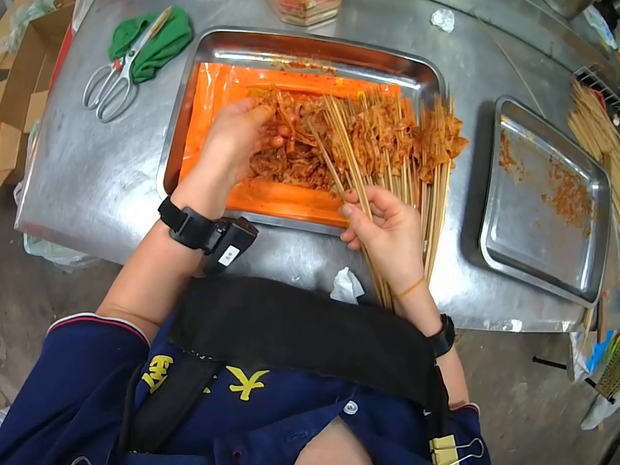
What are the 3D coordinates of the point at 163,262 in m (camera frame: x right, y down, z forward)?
(-0.143, 0.031, 0.286)

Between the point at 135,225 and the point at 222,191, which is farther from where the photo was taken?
the point at 135,225

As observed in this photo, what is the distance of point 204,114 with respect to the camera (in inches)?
16.38

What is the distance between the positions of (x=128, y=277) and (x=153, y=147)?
0.773 feet

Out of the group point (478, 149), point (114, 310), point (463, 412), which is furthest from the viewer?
point (478, 149)

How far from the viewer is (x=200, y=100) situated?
41.3 centimetres

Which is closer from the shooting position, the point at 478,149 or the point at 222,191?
the point at 222,191

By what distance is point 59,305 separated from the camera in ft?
3.269

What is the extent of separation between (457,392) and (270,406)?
27.6cm

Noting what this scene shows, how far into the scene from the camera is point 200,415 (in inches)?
5.88

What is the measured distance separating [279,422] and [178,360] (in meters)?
0.083

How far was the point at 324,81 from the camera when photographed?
0.438m

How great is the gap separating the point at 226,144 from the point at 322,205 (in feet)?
0.541

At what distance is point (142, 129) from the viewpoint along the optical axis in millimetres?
421

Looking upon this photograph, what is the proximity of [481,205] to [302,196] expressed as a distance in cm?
29.5

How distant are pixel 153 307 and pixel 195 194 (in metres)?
0.121

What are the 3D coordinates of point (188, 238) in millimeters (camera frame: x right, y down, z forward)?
(-119, 6, 294)

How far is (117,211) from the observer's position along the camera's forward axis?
1.336 feet

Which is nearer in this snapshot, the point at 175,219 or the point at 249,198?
the point at 175,219

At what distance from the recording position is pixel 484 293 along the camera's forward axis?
445 mm

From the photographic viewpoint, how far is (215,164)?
0.290m

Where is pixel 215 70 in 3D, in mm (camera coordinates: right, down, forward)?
(-132, -242, 407)

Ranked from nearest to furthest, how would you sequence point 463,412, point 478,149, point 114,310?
1. point 114,310
2. point 463,412
3. point 478,149
